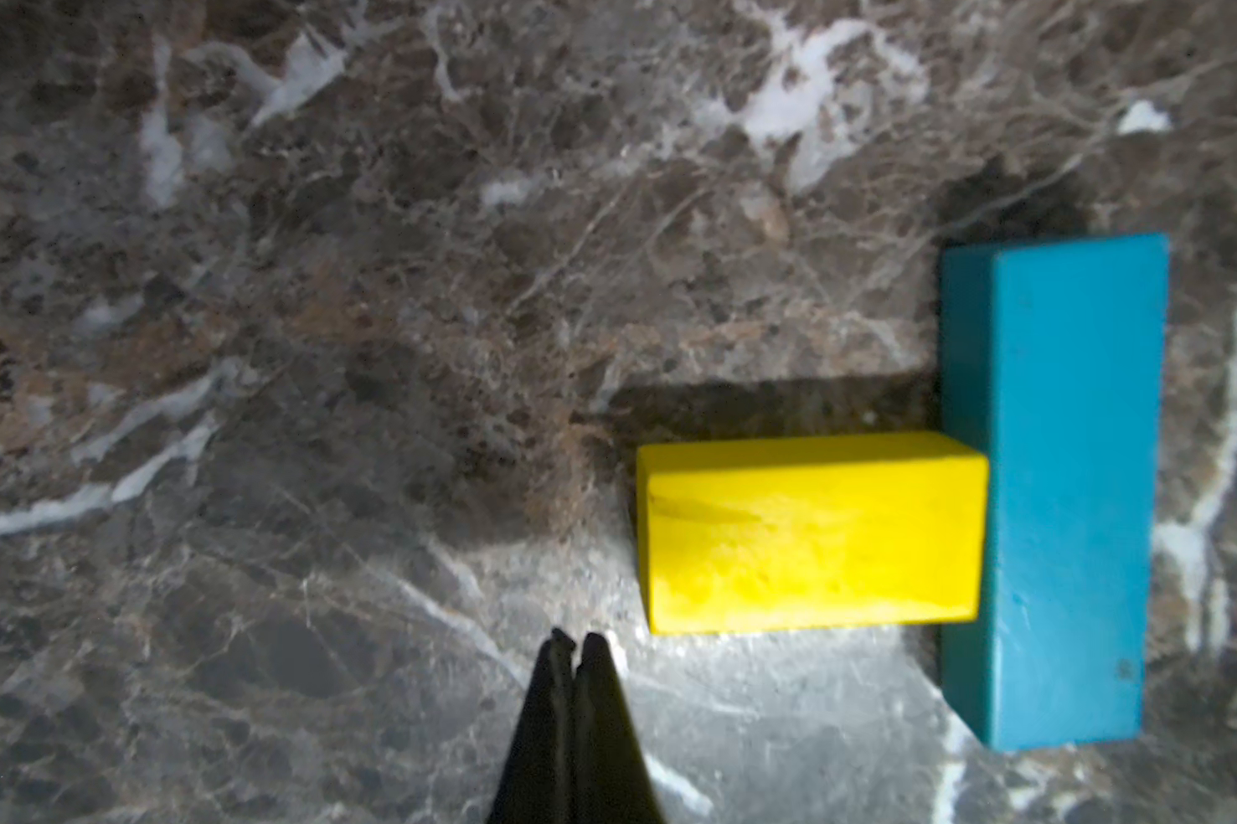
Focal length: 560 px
**Question:** Estimate how far from the lens the yellow block near (825, 532) is.
**Answer:** 3.9 inches

**Question:** Figure out the length of the yellow block near (825, 532).
**Answer:** 2.4 inches

**Question:** Checking: how far is the blue block near (1048, 311) from my camera right now?
**Answer:** 3.7 inches

